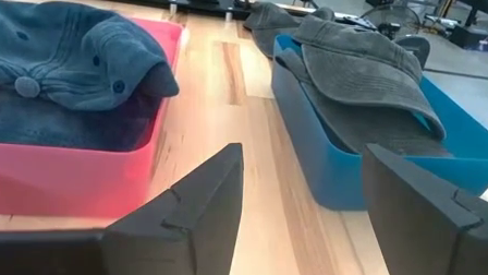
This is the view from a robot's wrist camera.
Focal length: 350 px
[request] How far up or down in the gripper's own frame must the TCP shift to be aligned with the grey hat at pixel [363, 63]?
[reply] Down 3.8 centimeters
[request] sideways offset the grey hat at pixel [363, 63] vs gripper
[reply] Right 8.0 centimeters
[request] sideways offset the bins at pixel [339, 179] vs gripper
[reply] Right 4.1 centimeters
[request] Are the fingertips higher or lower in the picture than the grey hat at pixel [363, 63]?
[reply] Lower
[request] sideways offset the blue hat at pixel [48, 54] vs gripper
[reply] Left 19.9 centimeters
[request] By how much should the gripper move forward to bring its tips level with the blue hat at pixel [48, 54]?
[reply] About 19.0 centimeters
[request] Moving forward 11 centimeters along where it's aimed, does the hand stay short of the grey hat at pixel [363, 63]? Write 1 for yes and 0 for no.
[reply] 1
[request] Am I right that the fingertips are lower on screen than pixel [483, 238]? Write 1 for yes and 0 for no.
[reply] 0
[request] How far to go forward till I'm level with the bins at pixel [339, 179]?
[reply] About 14.3 centimeters
